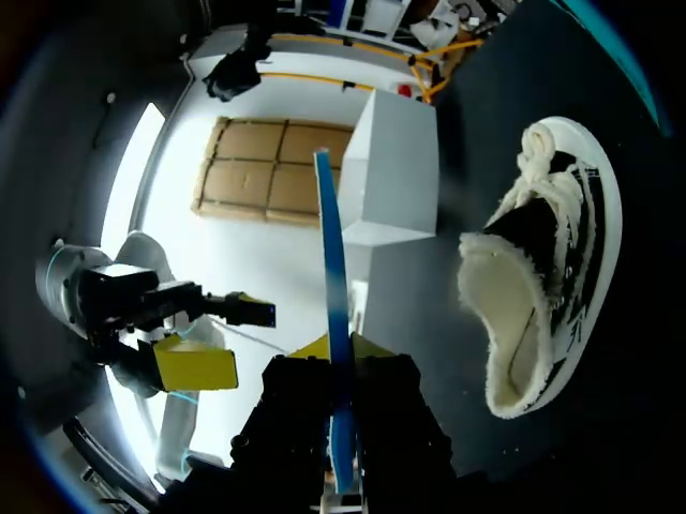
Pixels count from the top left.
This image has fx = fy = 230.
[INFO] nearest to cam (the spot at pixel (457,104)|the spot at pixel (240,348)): spot at pixel (457,104)
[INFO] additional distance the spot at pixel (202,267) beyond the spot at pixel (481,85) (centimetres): 121.0
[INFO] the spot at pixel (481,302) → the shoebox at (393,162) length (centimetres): 29.6
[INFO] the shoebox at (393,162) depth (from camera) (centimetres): 36.8
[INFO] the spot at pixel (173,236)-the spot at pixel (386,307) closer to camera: spot at pixel (386,307)
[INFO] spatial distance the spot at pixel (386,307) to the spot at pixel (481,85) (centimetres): 54.0
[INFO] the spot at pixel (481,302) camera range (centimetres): 14.9
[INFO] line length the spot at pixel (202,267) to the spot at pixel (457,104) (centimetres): 172.9
